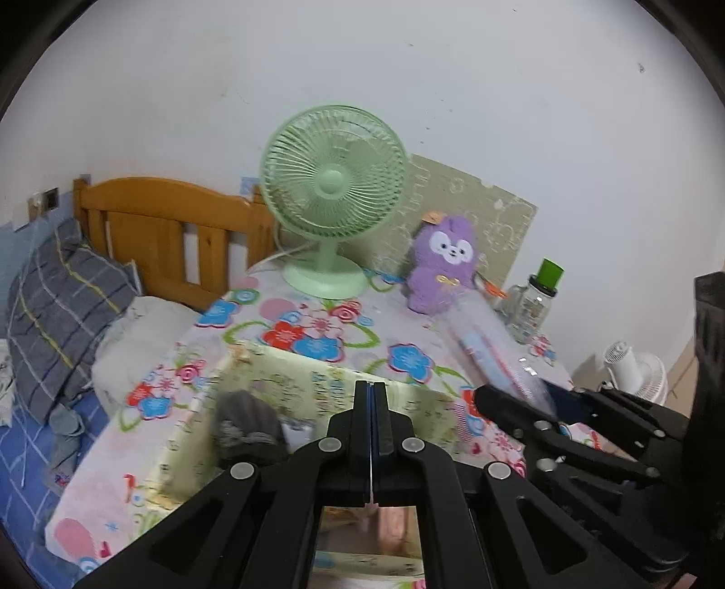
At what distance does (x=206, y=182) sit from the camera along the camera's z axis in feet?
1.94

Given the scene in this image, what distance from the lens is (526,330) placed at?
518mm

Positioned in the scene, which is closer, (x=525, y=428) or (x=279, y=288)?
(x=525, y=428)

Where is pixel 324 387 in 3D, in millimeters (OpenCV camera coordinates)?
(-32, 78, 226)

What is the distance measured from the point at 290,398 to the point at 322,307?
0.824 ft

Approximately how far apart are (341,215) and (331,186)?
49mm

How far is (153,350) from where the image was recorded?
36.7 cm

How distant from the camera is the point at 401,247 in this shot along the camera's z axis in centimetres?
63.1

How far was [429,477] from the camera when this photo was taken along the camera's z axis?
5.8cm

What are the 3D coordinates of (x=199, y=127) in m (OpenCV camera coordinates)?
(-0.410, -0.433, 0.526)

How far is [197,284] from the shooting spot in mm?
720

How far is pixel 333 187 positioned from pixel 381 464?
1.162 feet

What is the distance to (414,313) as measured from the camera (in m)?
0.53

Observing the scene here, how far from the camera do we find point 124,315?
0.52 meters

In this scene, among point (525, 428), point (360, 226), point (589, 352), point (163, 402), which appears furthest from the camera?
point (589, 352)

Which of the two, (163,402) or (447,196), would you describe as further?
(447,196)

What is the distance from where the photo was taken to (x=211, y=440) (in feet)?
0.53

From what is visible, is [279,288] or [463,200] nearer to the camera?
[279,288]

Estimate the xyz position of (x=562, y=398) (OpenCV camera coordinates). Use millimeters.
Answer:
(117, 58, 123)

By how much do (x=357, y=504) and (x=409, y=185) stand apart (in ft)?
1.95

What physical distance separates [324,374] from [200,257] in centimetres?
62.9

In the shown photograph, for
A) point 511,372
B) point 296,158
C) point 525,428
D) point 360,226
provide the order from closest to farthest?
point 525,428
point 511,372
point 296,158
point 360,226

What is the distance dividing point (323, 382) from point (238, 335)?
19.5 cm
